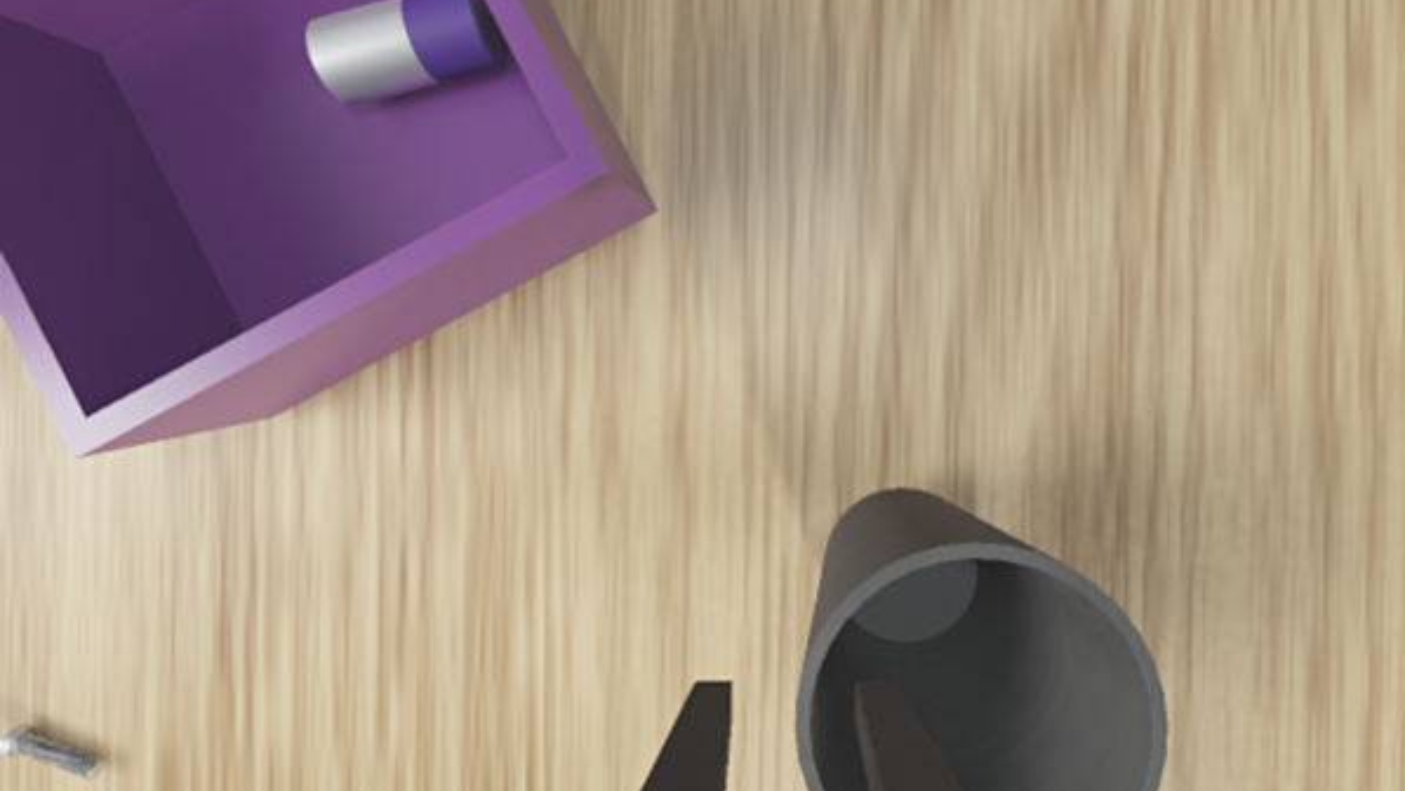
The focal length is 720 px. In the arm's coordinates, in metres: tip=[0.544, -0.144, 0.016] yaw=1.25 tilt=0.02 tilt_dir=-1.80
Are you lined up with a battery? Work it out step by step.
Battery: at (405, 43)
Going straight down, the gripper lands at: (788, 511)
Error right in the picture: about -0.111 m
Error up in the picture: about 0.143 m
Picture right, in the arm's axes = (cos(yaw), sin(yaw)) = (cos(1.25), sin(1.25)) = (0.315, 0.949)
Picture up, in the arm's axes = (-sin(yaw), cos(yaw)) = (-0.949, 0.315)
Move = error right * picture right + error up * picture up = -0.111 * (0.315, 0.949) + 0.143 * (-0.949, 0.315) = (-0.171, -0.060) m
New position = tip + move = (0.544, -0.144) + (-0.171, -0.060) = (0.373, -0.204) m
Distance to move = sqrt((-0.171)^2 + (-0.060)^2) = 0.181 m
Lined up (within 0.02 m)? 0.181 >= 0.02, so no
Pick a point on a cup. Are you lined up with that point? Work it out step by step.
Cup: at (982, 683)
Going straight down, the gripper lands at: (788, 511)
Error right in the picture: about 0.053 m
Error up in the picture: about -0.038 m
Picture right, in the arm's axes = (cos(yaw), sin(yaw)) = (cos(1.25), sin(1.25)) = (0.315, 0.949)
Picture up, in the arm's axes = (-sin(yaw), cos(yaw)) = (-0.949, 0.315)
Move = error right * picture right + error up * picture up = 0.053 * (0.315, 0.949) + (-0.038) * (-0.949, 0.315) = (0.053, 0.038) m
New position = tip + move = (0.544, -0.144) + (0.053, 0.038) = (0.597, -0.106) m
Distance to move = sqrt(0.053^2 + 0.038^2) = 0.065 m
Lined up (within 0.02 m)? 0.065 >= 0.02, so no
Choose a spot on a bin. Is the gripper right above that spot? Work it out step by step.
Bin: at (224, 114)
Going straight down, the gripper lands at: (788, 511)
Error right in the picture: about -0.186 m
Error up in the picture: about 0.131 m
Picture right, in the arm's axes = (cos(yaw), sin(yaw)) = (cos(1.25), sin(1.25)) = (0.315, 0.949)
Picture up, in the arm's axes = (-sin(yaw), cos(yaw)) = (-0.949, 0.315)
Move = error right * picture right + error up * picture up = -0.186 * (0.315, 0.949) + 0.131 * (-0.949, 0.315) = (-0.183, -0.135) m
New position = tip + move = (0.544, -0.144) + (-0.183, -0.135) = (0.361, -0.279) m
Distance to move = sqrt((-0.183)^2 + (-0.135)^2) = 0.227 m
Lined up (within 0.02 m)? 0.227 >= 0.02, so no
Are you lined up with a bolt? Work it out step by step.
Bolt: at (50, 752)
Going straight down, the gripper lands at: (788, 511)
Error right in the picture: about -0.243 m
Error up in the picture: about -0.080 m
Picture right, in the arm's axes = (cos(yaw), sin(yaw)) = (cos(1.25), sin(1.25)) = (0.315, 0.949)
Picture up, in the arm's axes = (-sin(yaw), cos(yaw)) = (-0.949, 0.315)
Move = error right * picture right + error up * picture up = -0.243 * (0.315, 0.949) + (-0.080) * (-0.949, 0.315) = (-0.001, -0.256) m
New position = tip + move = (0.544, -0.144) + (-0.001, -0.256) = (0.543, -0.400) m
Distance to move = sqrt((-0.001)^2 + (-0.256)^2) = 0.256 m
Lined up (within 0.02 m)? 0.256 >= 0.02, so no
